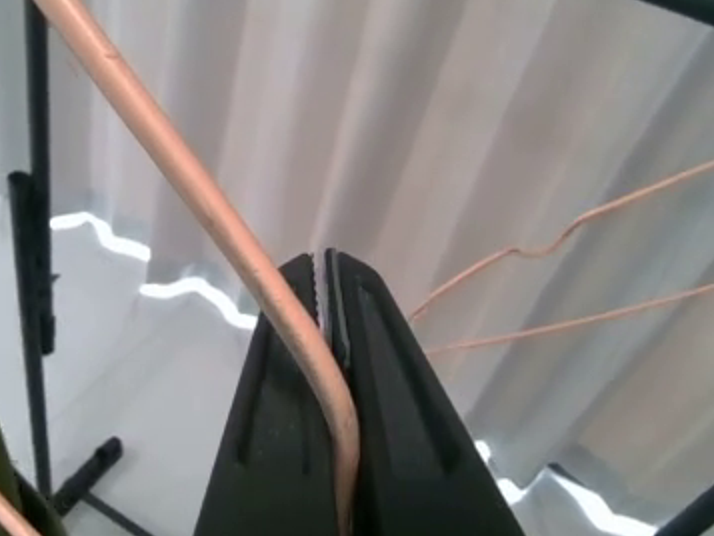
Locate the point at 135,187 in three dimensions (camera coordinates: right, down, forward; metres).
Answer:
(-0.560, -0.206, 1.575)

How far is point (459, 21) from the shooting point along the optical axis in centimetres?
111.9

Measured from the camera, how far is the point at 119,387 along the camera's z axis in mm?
1381

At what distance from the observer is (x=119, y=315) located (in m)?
1.539

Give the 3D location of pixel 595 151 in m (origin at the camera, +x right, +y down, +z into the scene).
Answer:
(0.384, -0.190, 1.118)

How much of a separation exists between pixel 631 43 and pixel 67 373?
1.245 meters

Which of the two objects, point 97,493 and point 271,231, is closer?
point 97,493

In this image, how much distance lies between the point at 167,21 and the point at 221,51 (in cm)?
12.7

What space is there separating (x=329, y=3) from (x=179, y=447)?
928 millimetres

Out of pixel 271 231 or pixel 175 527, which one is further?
pixel 271 231

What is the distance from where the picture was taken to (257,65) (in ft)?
4.273

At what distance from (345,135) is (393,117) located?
106 mm

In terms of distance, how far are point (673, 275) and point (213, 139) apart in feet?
3.090

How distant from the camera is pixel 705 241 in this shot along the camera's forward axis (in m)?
1.104

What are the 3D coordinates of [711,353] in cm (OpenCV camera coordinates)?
(61.1, 15.0, 120.1)

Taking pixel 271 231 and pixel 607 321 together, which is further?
pixel 271 231

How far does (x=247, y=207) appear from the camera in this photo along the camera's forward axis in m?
1.452

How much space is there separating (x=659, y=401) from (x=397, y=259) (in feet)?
1.850

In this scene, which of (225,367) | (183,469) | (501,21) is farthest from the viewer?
(225,367)

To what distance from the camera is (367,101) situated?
4.087 ft

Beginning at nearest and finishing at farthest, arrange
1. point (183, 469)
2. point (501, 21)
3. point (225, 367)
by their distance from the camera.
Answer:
point (501, 21), point (183, 469), point (225, 367)

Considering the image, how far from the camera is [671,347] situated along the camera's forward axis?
1220 mm

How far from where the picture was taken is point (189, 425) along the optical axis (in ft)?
4.479
